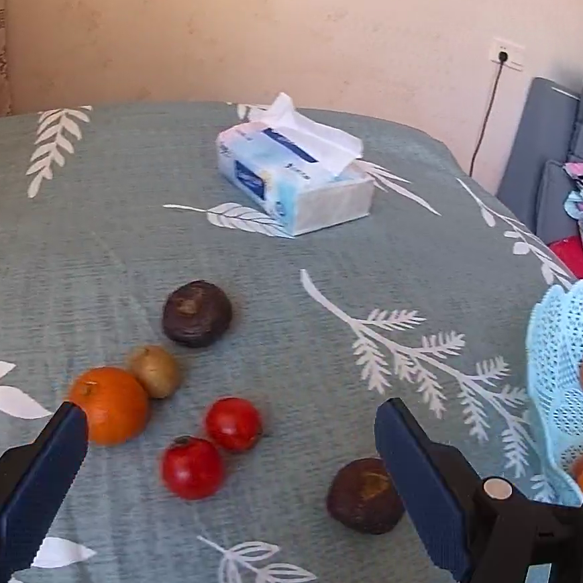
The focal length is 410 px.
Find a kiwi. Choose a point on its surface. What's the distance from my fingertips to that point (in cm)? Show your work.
Where the fingertips would meet: pixel (230, 401), depth ≈ 13.1 cm
Kiwi: pixel (155, 370), depth ≈ 20.5 cm
Forward = object depth - fingertip depth = 20.5 - 13.1 = 7.4 cm
Right of the fingertips ≈ -3.8 cm
Down from the fingertips ≈ 0.4 cm
Total distance = √(forward² + right² + down²) = √(7.4² + (-3.8)² + 0.4²) = 8.3 cm
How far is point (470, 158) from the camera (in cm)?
128.7
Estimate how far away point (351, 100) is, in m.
1.094
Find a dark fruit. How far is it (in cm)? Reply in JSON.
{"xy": [365, 496], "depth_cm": 16.2}
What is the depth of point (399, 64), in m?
1.031
